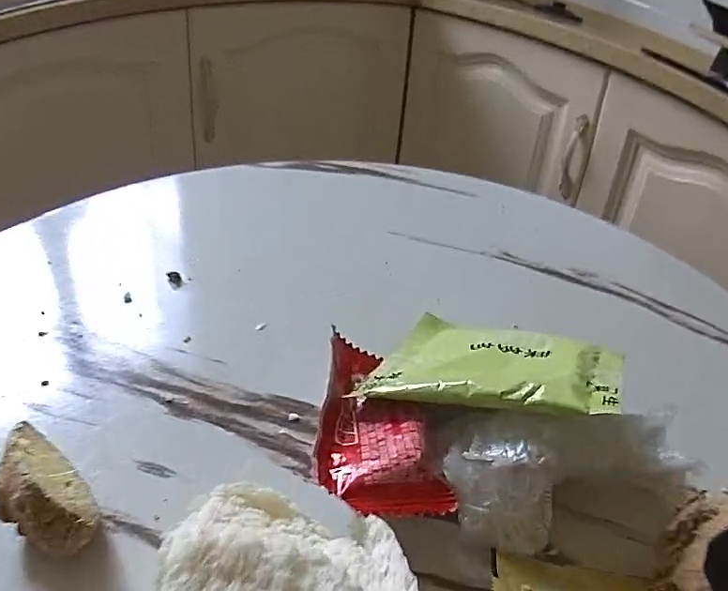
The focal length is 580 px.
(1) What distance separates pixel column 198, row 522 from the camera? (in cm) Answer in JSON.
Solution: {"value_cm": 11}
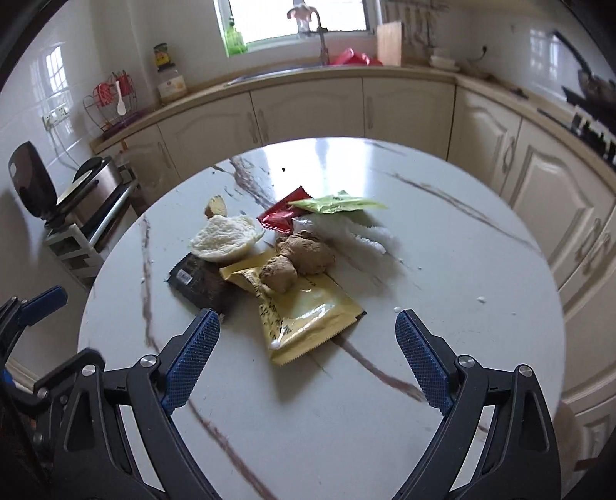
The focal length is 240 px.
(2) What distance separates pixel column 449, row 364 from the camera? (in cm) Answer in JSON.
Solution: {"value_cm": 7}
